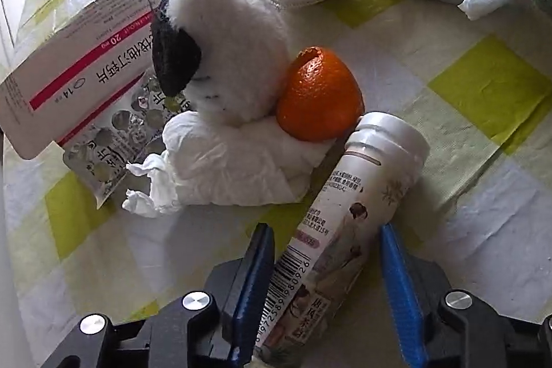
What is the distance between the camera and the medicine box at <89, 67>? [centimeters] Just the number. 17.2
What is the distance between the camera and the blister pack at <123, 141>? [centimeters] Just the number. 17.6
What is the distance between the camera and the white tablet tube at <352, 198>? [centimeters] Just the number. 12.0
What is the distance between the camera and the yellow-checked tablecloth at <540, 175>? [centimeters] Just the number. 14.0
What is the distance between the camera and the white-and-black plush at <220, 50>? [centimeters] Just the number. 11.9
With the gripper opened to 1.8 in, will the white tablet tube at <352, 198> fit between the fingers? Yep
